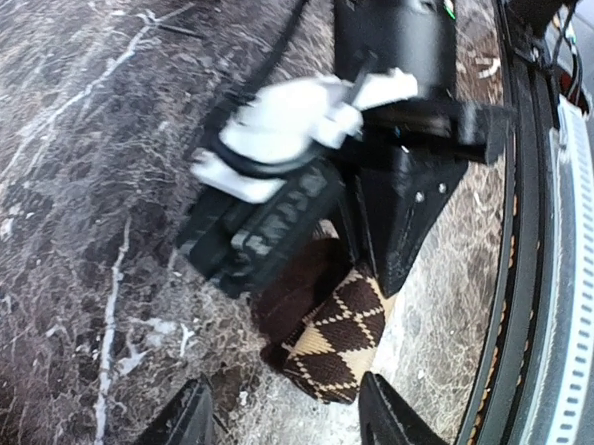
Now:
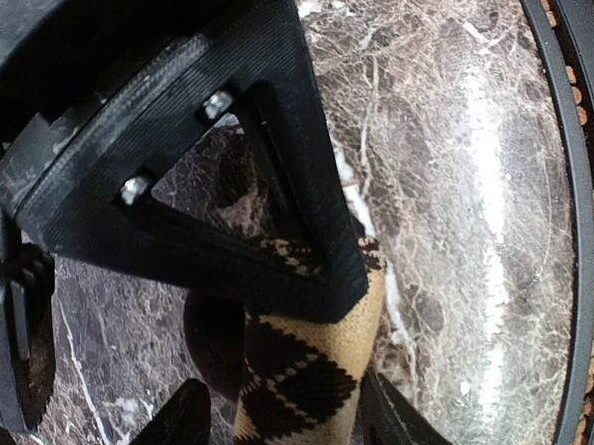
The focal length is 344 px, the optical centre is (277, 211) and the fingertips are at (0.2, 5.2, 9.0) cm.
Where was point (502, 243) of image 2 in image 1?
[456, 302]
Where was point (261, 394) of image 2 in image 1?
[350, 320]
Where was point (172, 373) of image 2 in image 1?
[231, 310]
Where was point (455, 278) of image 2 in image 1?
[431, 310]
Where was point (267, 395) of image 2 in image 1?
[354, 321]
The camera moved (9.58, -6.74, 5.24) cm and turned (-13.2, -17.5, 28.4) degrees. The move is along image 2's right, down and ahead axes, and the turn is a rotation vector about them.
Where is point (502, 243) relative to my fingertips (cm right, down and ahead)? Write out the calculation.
Same point in image 1: (456, 302)
Lens distortion: significant, but it mostly cancels in the depth
Without the rotation = (456, 302) rotated by (13.2, 17.5, -28.4) degrees = (624, 86)
Parallax in y = 86 - 243 = -157 px
Pixels from centre = 86 - 211 = -125 px
Depth = (focal length · move down - pixels from centre · move ahead) / parallax = (344 · (-6.74) - (-125) · 5.24) / (-157) = (-2318.56 - (-655)) / (-157) = -1663.56 / (-157) = 10.6 cm
Right of the camera ≈ 8.1 cm
Down from the camera ≈ 1.2 cm
From the fingertips = (right, down, depth) - fingertips = (8.1, 1.2, 10.6) - (0.2, 5.2, 9.0) = (7.9, -4.0, 1.6) cm
Is that point where the fingertips would close? no
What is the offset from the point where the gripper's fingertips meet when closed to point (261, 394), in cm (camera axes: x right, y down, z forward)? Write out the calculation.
Same point in image 1: (350, 320)
Lens distortion: significant, but it mostly cancels in the depth
Without the rotation = (350, 320) rotated by (13.2, 17.5, -28.4) degrees = (493, 169)
Parallax in x = 493 - 261 = 232 px
Pixels from centre = 493 - 277 = 216 px
Depth = (focal length · move right - pixels from centre · move ahead) / parallax = (344 · 9.58 - 216 · 5.24) / 232 = (3295.52 - 1131.84) / 232 = 2163.68 / 232 = 9.3 cm
Right of the camera ≈ -0.5 cm
Down from the camera ≈ 5.5 cm
From the fingertips = (right, down, depth) - fingertips = (-0.5, 5.5, 9.3) - (0.2, 5.2, 9.0) = (-0.7, 0.3, 0.3) cm
Is that point where the fingertips would close? yes
